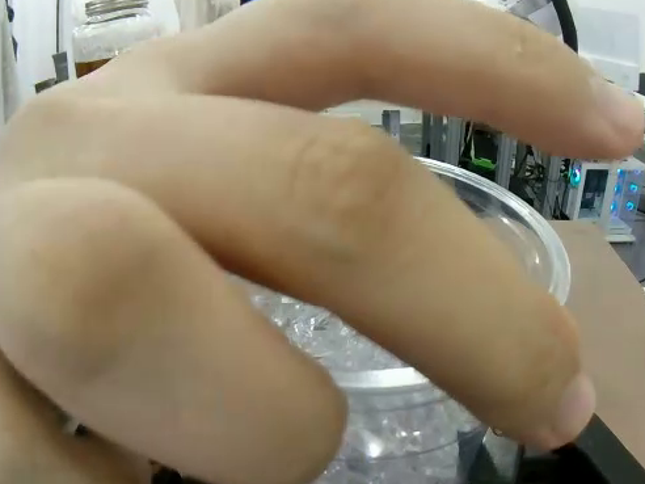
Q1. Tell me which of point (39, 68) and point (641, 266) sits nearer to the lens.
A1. Point (641, 266)

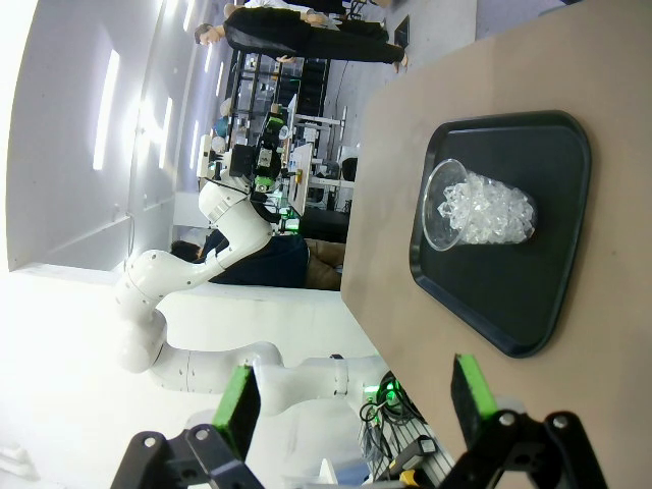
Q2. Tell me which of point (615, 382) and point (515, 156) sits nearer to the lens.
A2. Point (615, 382)

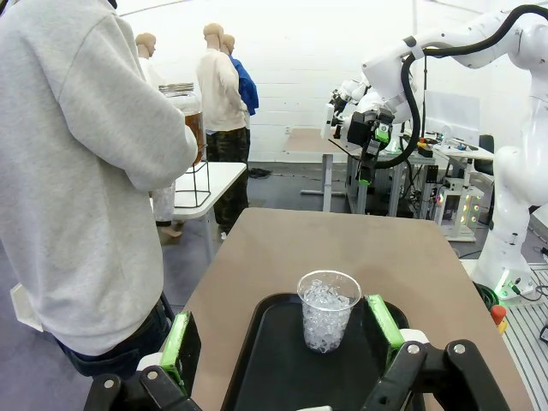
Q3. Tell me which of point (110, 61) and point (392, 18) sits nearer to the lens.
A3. Point (110, 61)

